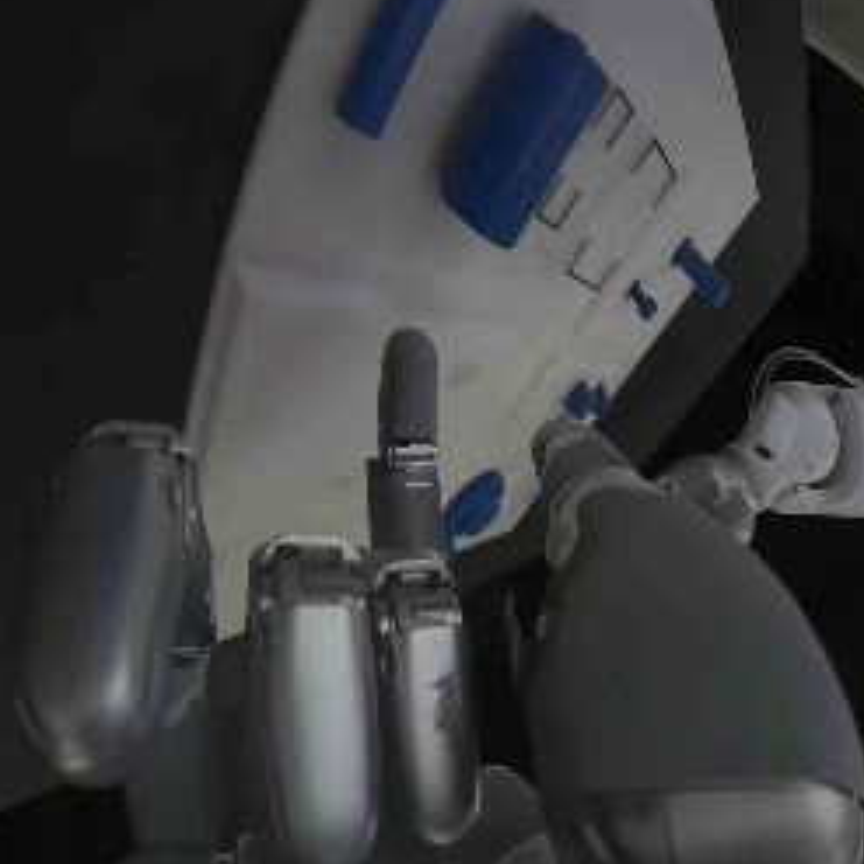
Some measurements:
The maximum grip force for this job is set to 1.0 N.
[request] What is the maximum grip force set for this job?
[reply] The maximum grip force is set to 1.0 N.
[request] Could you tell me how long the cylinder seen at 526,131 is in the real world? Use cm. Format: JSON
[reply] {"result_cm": 6.0}
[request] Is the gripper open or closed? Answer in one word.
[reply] Open
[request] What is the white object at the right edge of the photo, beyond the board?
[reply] It looks like a white piece of robotic equipment with a thin cable looping over it.
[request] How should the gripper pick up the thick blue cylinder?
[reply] Grip it gently but firmly around its curved sides so it doesn't roll away.
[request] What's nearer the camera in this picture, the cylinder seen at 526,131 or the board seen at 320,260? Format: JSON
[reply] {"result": "cylinder"}
